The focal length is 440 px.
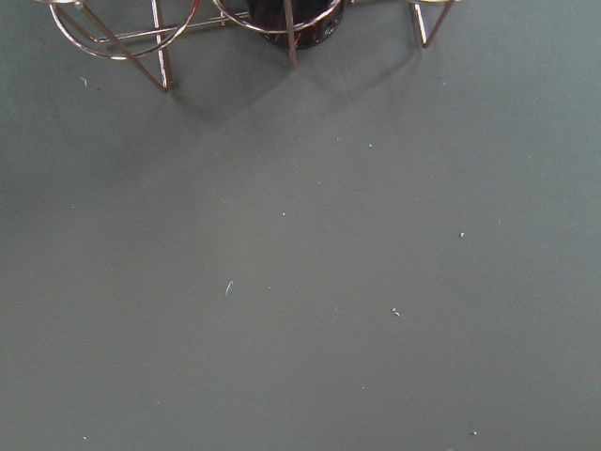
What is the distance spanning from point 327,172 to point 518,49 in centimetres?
15.5

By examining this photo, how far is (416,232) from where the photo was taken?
0.293 m

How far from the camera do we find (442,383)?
11.35 inches

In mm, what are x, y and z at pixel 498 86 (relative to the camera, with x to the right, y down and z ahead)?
(134, -96, 296)

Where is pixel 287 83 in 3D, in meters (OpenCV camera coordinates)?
(-0.009, -0.100, 0.301)

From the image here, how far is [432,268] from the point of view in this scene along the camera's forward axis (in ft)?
0.957

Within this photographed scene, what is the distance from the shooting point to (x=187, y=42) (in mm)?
305

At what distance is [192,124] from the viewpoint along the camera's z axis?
0.302 metres

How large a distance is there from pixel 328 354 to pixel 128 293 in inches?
5.58

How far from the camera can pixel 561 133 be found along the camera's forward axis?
0.293 meters

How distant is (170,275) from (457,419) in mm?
214

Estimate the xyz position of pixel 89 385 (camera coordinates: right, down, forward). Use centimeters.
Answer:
(-14.3, 10.7, 29.5)

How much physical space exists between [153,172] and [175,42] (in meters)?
0.092

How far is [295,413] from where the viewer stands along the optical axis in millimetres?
291

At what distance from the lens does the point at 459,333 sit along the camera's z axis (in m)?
0.289

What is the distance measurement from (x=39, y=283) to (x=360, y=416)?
0.772 feet

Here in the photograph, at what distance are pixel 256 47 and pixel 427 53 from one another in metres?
0.117

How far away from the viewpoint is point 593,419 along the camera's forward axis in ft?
0.932
